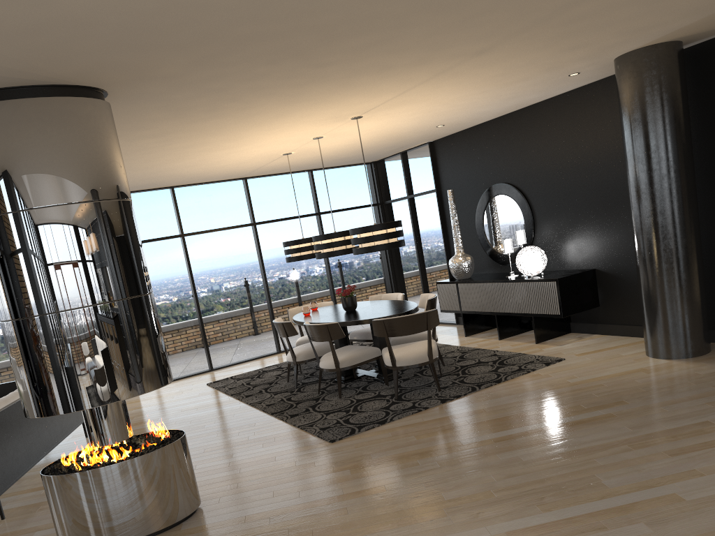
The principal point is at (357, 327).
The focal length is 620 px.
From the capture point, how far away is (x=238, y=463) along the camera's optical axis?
16.1 feet

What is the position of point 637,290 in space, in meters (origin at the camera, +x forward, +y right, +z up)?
(6.55, 2.97, 0.39)

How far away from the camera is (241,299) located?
938cm

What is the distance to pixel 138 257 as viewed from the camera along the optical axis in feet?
12.6

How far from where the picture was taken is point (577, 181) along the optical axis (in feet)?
22.7

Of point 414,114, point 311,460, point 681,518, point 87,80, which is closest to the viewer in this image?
point 681,518

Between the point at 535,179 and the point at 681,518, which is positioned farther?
the point at 535,179

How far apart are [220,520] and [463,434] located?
1.88m

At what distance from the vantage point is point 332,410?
5.92 m

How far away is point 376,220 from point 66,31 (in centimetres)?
784

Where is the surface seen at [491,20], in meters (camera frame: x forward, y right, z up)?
(3.72, 0.81, 1.85)

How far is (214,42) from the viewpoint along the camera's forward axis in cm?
325

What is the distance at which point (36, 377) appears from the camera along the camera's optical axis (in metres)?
3.59

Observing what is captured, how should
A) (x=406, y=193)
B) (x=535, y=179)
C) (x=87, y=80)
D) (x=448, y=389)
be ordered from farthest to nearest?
(x=406, y=193), (x=535, y=179), (x=448, y=389), (x=87, y=80)

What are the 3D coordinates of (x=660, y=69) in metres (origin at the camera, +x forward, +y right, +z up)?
(5.20, 2.55, 2.17)

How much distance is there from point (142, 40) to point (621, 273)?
541 cm

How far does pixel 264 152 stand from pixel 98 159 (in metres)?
3.78

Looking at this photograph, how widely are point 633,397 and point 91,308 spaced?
156 inches

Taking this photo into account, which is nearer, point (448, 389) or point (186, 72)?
point (186, 72)

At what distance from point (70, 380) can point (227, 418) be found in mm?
2854

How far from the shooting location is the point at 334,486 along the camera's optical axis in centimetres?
413

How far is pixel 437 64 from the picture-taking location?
4553 millimetres
